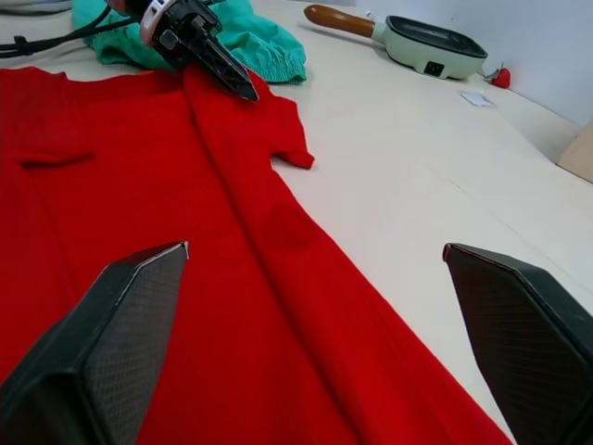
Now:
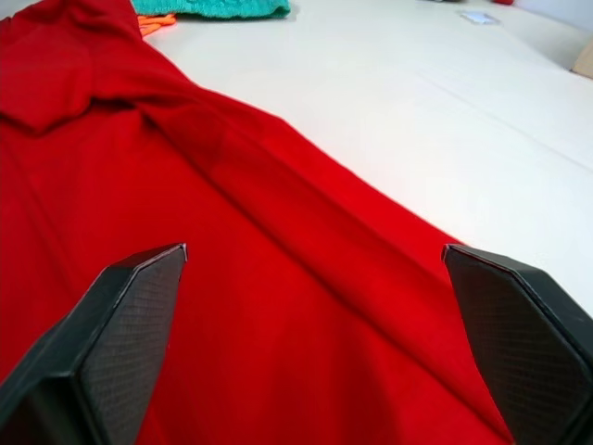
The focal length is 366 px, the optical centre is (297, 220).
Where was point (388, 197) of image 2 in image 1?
[385, 287]
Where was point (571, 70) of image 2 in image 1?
[556, 164]
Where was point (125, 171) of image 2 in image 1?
[145, 239]
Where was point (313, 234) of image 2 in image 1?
[315, 322]
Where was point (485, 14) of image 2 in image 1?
[482, 96]
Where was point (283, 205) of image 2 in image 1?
[289, 289]
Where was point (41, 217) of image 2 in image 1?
[64, 280]
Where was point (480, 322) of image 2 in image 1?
on the gripper
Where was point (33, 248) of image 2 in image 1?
[55, 313]
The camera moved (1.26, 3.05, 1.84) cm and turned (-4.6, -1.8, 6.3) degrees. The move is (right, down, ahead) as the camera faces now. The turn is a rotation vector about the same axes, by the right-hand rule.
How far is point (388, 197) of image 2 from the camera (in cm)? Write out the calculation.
In image 1: (385, 287)
Lens distortion: small
Corrected for the turn = (385, 287) rotated by (4.6, 1.8, -6.3) degrees = (401, 247)
Disparity in y = 247 − 197 = 50 px
Pixels from centre = 247 − 220 = 27 px
Depth = (focal length × move down − pixels from centre × move ahead) ÷ disparity = (366 × 3.05 − 27 × 1.84) ÷ 50 = (1116.3 − 49.68) ÷ 50 = 1066.62 ÷ 50 = 21.3 cm
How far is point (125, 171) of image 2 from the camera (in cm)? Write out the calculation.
In image 1: (145, 239)
Lens distortion: small
Corrected for the turn = (145, 239) rotated by (4.6, 1.8, -6.3) degrees = (160, 225)
Disparity in y = 225 − 171 = 54 px
Pixels from centre = 225 − 220 = 5 px
Depth = (focal length × move down − pixels from centre × move ahead) ÷ disparity = (366 × 3.05 − 5 × 1.84) ÷ 54 = (1116.3 − 9.2) ÷ 54 = 1107.1 ÷ 54 = 20.5 cm
